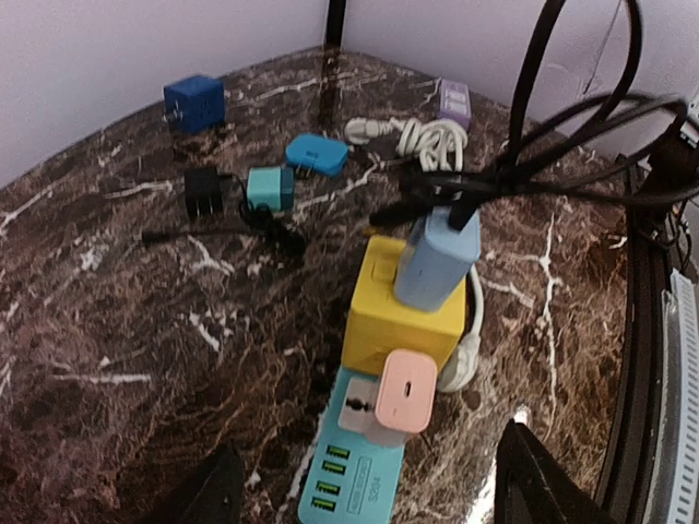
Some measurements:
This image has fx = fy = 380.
<question>Seen in this image, does the pale blue adapter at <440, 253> lie right or left of the gripper?</question>
<answer>Right.</answer>
<question>As seen in the picture, which way should the gripper move horizontally to make room between itself and the yellow socket block at <382, 326>?</question>
<answer>Left.</answer>
<question>Which vertical direction in the image leads the gripper away from the pale blue adapter?</question>
<answer>Down.</answer>
